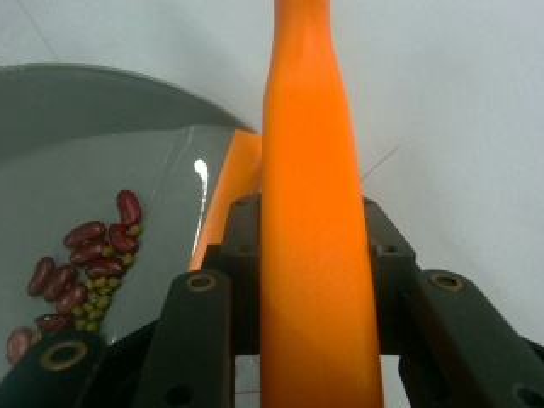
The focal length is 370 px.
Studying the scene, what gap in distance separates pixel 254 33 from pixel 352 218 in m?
0.150

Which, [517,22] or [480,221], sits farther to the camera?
[517,22]

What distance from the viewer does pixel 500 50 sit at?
0.182 metres

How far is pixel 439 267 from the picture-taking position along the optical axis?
14.0 cm

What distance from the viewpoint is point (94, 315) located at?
13.9 cm

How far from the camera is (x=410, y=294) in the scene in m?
0.075

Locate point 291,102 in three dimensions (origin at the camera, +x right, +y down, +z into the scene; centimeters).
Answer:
(0.5, -2.6, 9.4)

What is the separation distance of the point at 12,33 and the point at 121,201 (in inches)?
5.28

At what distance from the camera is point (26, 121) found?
16.0 cm

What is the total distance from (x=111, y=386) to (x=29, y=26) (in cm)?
22.6

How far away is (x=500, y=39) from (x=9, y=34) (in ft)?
0.864

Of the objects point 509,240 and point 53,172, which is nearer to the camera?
point 509,240

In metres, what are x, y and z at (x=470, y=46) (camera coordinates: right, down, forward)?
(0.099, -0.079, 0.184)

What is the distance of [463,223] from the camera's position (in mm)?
148

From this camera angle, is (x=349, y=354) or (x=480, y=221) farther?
(x=480, y=221)

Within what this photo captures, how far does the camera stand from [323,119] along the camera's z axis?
9.2 centimetres

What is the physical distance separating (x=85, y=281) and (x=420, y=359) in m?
0.128

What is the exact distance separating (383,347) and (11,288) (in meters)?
0.145

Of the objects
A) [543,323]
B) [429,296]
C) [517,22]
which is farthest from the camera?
[517,22]

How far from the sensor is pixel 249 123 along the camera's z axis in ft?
0.565

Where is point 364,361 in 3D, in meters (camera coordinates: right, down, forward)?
(0.017, 0.029, 0.067)

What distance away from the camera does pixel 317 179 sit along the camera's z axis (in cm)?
8.5

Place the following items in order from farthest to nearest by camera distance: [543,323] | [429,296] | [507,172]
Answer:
[507,172] → [543,323] → [429,296]
